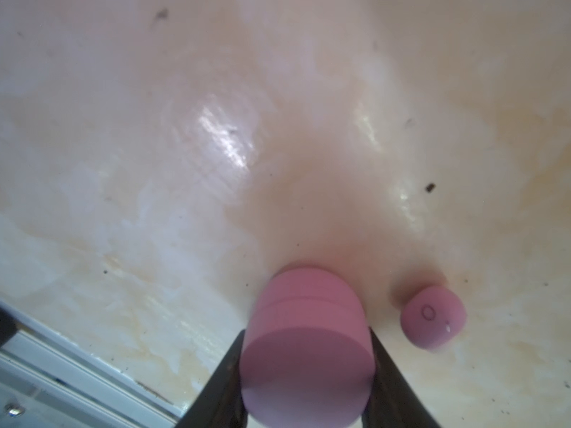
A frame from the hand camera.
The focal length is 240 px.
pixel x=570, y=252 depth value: 2.8 inches
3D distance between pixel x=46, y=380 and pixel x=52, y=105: 5.6 inches
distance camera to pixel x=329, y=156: 2.6 inches
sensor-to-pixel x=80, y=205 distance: 3.3 inches
